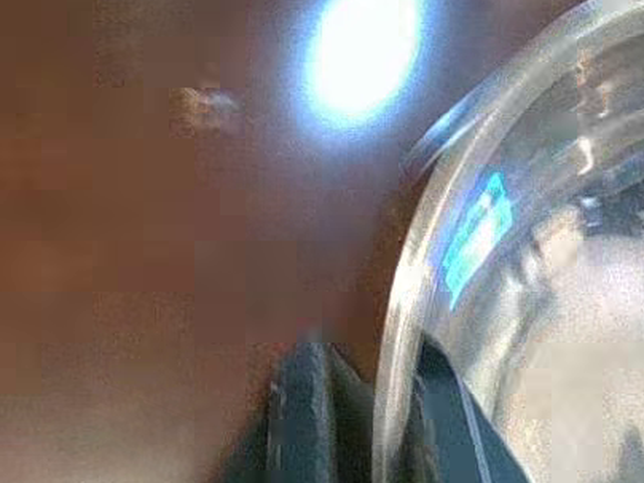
| more distant: the spot at (585, 220) or the spot at (152, 118) | the spot at (152, 118) |
| the spot at (133, 203) range from camera | 0.208m |
| the spot at (145, 357) depth estimate | 0.181m |
| camera range to the spot at (98, 318) | 0.182m |
| the spot at (161, 98) farther than the spot at (412, 289) by | 0.152m |
| the spot at (133, 203) to the spot at (412, 289) straight line | 0.144m |
| straight-line distance the spot at (98, 318) to the spot at (145, 357) | 0.018m |
